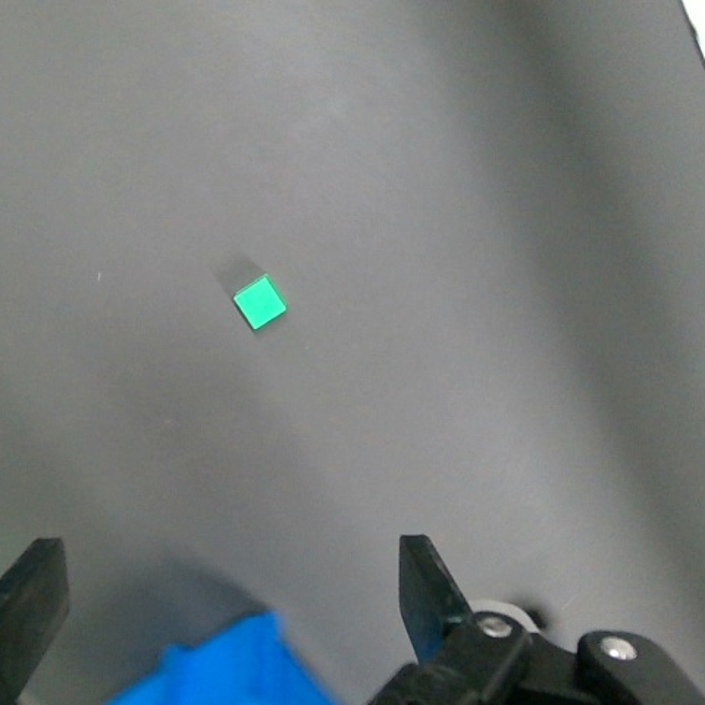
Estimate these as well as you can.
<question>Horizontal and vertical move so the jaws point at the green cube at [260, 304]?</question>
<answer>Right 0 inches, then up 3 inches</answer>
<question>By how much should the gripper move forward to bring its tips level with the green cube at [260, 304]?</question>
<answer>15 inches</answer>
